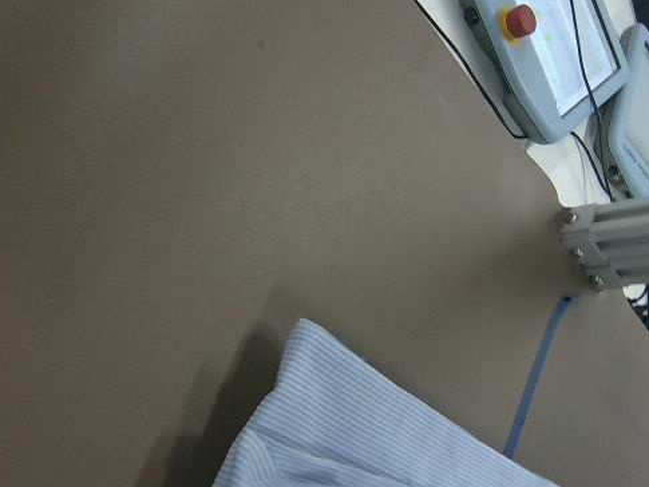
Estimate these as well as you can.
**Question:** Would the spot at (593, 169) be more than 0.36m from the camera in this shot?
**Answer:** Yes.

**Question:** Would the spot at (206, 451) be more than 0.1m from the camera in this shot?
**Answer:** Yes.

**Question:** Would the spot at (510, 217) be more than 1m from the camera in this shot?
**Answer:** No.

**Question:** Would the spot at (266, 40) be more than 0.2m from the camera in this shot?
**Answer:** Yes.

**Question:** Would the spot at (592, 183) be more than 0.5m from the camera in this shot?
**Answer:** Yes.

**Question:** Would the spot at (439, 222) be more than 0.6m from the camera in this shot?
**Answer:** No.

